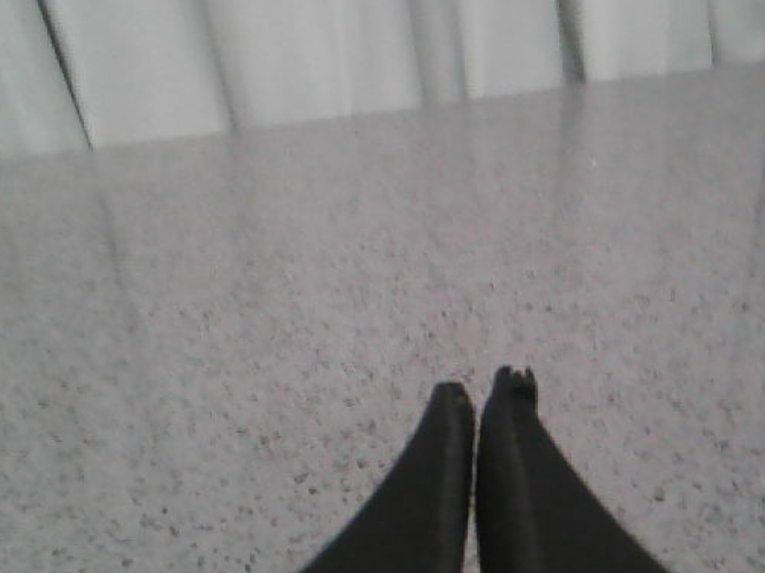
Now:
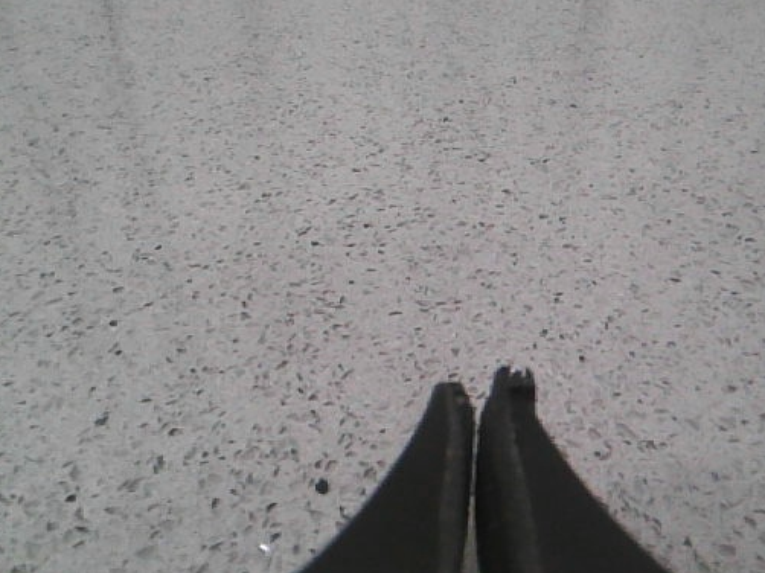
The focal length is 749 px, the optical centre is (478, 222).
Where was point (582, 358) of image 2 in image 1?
out of view
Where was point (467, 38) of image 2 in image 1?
[446, 245]
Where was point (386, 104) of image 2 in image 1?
[374, 325]
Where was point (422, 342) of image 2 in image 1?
out of view
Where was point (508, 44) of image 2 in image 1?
[484, 248]
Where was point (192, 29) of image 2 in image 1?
[190, 262]
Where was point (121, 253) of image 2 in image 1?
[127, 521]
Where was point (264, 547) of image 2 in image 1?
out of view
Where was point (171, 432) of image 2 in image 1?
out of view
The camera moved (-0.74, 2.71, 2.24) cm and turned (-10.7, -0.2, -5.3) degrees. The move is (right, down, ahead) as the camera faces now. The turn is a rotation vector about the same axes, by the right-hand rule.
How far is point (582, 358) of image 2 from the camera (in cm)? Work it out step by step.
In image 1: out of view, so can't triangulate
Estimated depth ≈ 18.8 cm
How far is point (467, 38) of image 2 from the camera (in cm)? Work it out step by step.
In image 1: (446, 245)
Lens distortion: small
Without the rotation = (446, 245) rotated by (10.7, 0.2, 5.3) degrees = (453, 101)
Disparity in y = 101 − 38 = 63 px
Pixels from centre = 101 − 222 = -121 px
Depth = (focal length × move down − pixels from centre × move ahead) ÷ disparity = (749 × 2.71 − (-121) × 2.24) ÷ 63 = (2029.79 − (-271.04)) ÷ 63 = 2300.83 ÷ 63 = 36.5 cm
